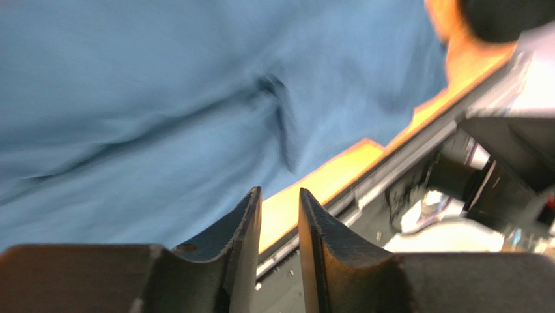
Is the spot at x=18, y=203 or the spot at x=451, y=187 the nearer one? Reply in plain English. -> The spot at x=18, y=203 and the spot at x=451, y=187 differ in depth, and the closer of them is the spot at x=18, y=203.
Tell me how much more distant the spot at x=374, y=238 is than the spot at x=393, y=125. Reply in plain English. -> Depth-wise, the spot at x=374, y=238 exceeds the spot at x=393, y=125 by 109 mm.
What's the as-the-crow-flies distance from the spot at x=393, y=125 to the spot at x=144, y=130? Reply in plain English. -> As the crow flies, the spot at x=393, y=125 to the spot at x=144, y=130 is 238 mm.
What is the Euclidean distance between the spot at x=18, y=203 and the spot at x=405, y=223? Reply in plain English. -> As the crow flies, the spot at x=18, y=203 to the spot at x=405, y=223 is 448 mm.
